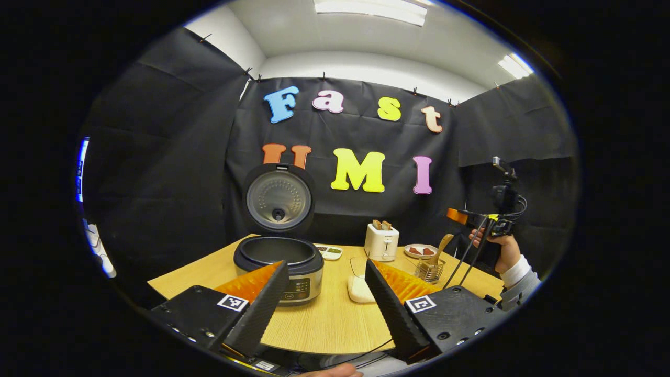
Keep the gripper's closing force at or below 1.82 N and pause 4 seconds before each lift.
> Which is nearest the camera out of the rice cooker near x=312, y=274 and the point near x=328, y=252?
the rice cooker
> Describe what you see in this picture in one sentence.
Your two gripper fingers reach toward a wooden table holding an open rice cooker, a white toaster and other items, with colorful letters spelling "Fast UMI" on a black backdrop and a person's hand holding a device at the right.
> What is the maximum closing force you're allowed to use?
1.82 N
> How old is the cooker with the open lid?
I can't tell the cooker's age from a photo.
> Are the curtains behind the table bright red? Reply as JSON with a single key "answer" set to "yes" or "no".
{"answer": "no"}
